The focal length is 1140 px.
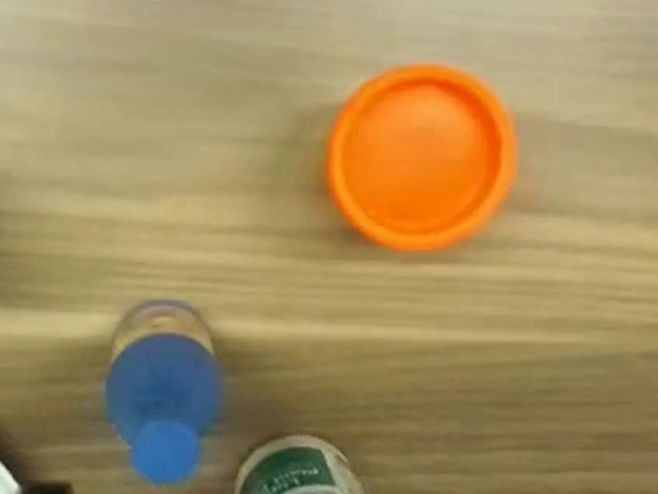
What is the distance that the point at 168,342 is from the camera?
1.038 ft

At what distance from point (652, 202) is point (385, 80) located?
4.68 inches

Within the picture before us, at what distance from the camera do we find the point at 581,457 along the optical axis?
15.84 inches

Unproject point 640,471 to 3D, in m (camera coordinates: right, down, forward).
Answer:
(0.106, 0.078, 0.406)

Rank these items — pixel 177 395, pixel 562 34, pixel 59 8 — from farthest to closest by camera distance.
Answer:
pixel 562 34
pixel 59 8
pixel 177 395

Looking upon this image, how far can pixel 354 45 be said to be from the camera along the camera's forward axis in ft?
1.219

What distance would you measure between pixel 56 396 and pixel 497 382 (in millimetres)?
149

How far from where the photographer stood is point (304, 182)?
0.375m

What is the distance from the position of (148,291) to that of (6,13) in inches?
3.86

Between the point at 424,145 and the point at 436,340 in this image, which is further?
the point at 436,340

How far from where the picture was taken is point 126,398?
0.978 ft

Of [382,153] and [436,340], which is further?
[436,340]

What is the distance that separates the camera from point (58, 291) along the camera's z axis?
36.7cm

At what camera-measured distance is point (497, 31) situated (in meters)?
0.378

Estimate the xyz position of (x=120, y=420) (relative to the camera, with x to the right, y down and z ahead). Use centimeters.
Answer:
(-5.6, 4.6, 29.8)

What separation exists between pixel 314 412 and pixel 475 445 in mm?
57

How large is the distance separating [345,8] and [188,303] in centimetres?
10.5

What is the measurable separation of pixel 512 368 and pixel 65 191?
161 mm

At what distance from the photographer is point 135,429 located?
0.272m

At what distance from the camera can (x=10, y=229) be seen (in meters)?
0.362

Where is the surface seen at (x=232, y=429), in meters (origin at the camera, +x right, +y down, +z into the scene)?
(-0.033, 0.062, 0.383)

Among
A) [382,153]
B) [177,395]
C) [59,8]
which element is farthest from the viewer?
[59,8]
